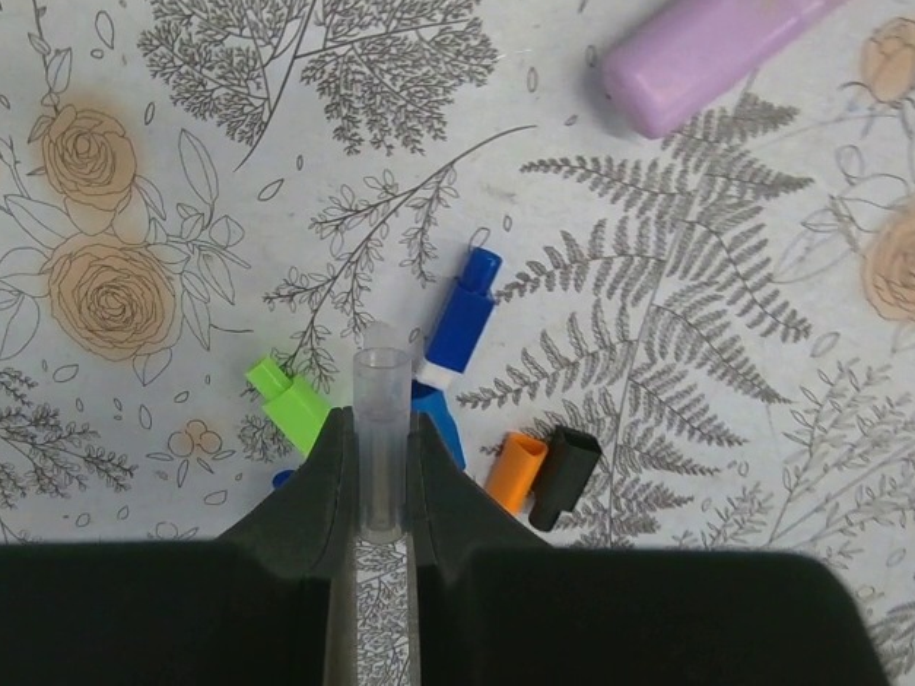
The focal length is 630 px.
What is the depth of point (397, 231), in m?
0.177
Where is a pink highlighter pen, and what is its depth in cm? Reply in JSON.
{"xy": [727, 25], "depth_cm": 14.0}
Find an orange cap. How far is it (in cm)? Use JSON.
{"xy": [515, 467], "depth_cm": 19.5}
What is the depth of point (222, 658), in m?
0.037
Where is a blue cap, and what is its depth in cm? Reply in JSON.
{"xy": [469, 305], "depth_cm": 17.2}
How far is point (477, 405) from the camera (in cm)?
19.6
